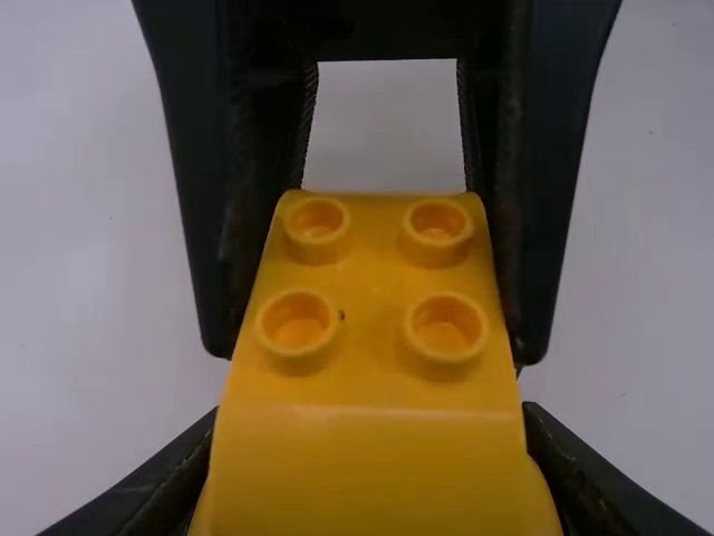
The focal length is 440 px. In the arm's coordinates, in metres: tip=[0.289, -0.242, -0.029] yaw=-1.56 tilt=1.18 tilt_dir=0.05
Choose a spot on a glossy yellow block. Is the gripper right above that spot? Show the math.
Glossy yellow block: at (370, 419)
Going straight down, the gripper lands at: (368, 430)
Error right in the picture ≈ 0.005 m
Error up in the picture ≈ -0.015 m (measured in the arm's xy plane; from this camera angle, the point appears above the landing spot)
Picture right, in the arm's axes = (cos(yaw), sin(yaw)) = (cos(-1.56), sin(-1.56)) = (0.011, -1.000)
Picture up, in the arm's axes = (-sin(yaw), cos(yaw)) = (1.000, 0.011)
Move = error right * picture right + error up * picture up = 0.005 * (0.011, -1.000) + (-0.015) * (1.000, 0.011) = (-0.015, -0.005) m
New position = tip + move = (0.289, -0.242) + (-0.015, -0.005) = (0.274, -0.247) m
Length of the move = sqrt((-0.015)^2 + (-0.005)^2) = 0.016 m
Lined up (within 0.02 m)? 0.016 < 0.02, so yes
